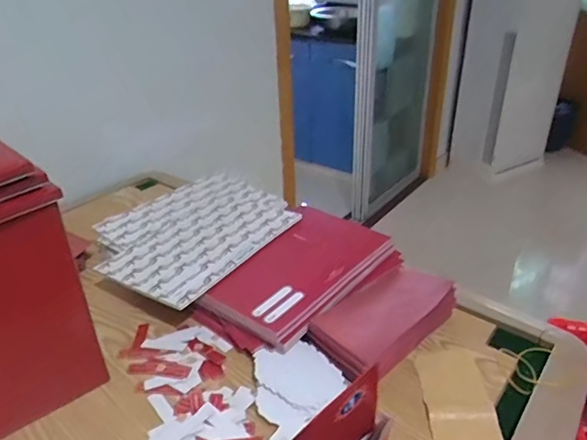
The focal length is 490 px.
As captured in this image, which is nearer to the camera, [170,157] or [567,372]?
[567,372]

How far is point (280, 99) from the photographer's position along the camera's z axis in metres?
1.320

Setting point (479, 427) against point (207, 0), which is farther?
point (207, 0)

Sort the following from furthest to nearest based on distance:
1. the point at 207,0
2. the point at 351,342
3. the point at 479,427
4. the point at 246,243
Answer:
the point at 207,0, the point at 246,243, the point at 351,342, the point at 479,427

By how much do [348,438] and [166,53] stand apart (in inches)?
43.92

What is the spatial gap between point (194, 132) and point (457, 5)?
0.993 metres

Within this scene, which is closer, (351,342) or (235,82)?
(351,342)

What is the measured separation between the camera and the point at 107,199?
3.087 feet

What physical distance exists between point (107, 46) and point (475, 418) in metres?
1.142

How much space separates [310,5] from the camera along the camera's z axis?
201.1cm

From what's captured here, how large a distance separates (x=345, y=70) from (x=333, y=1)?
11.34 inches

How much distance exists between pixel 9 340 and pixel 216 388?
0.698 feet

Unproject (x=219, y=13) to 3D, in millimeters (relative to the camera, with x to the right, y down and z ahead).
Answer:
(-171, -478, 1145)

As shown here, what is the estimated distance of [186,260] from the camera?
0.660 meters

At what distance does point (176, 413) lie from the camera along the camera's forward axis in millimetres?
520

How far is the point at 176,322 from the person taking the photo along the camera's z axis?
64.3 cm

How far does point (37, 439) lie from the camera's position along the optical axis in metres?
0.506

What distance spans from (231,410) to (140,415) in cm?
9.7

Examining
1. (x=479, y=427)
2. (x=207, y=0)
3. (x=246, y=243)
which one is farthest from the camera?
(x=207, y=0)

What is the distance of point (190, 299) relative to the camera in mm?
587

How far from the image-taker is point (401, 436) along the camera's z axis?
1.609 ft

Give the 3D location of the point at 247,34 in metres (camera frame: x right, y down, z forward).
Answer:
(-0.108, -0.441, 1.170)

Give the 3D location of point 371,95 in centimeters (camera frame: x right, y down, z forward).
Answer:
(29.4, -47.1, 184.1)
